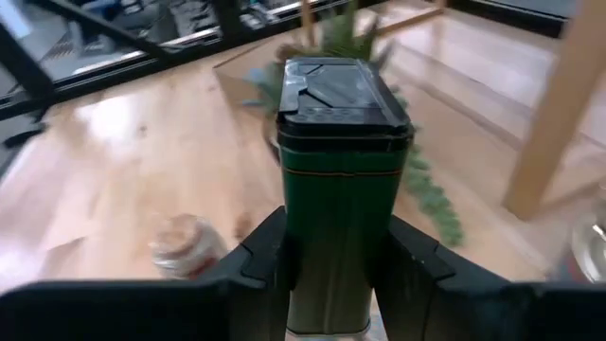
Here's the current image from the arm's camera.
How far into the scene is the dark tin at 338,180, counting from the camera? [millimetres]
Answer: 71 millimeters
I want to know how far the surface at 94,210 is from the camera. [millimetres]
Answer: 314 millimeters
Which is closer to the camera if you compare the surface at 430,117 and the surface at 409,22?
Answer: the surface at 430,117
